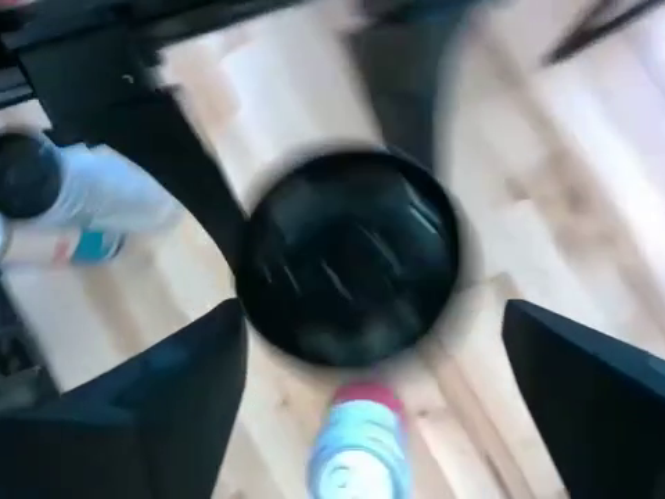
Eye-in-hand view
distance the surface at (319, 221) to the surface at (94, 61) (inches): 2.5
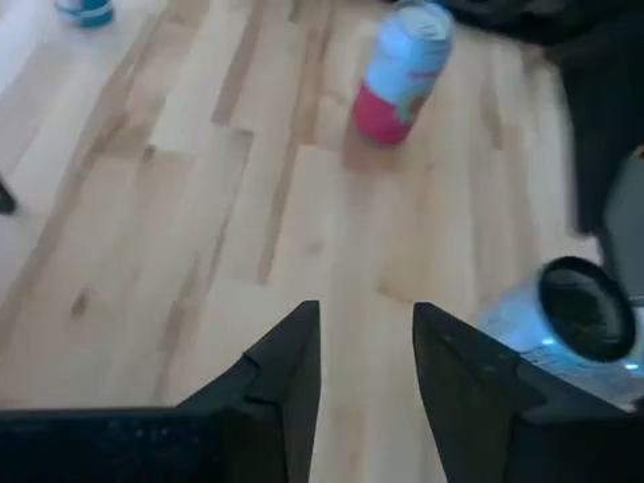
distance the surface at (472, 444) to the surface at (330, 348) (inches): 10.5
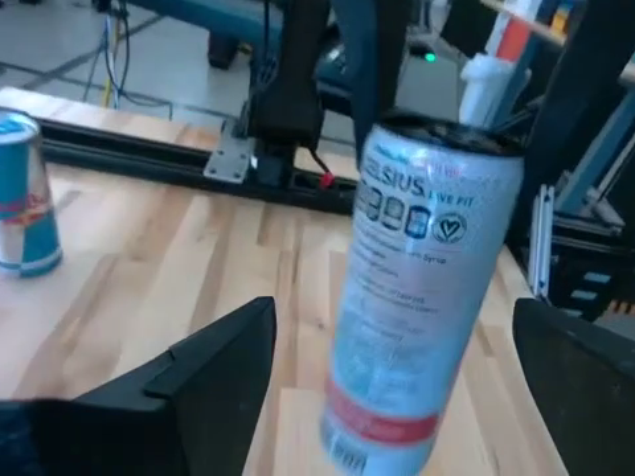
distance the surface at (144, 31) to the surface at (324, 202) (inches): 151.2
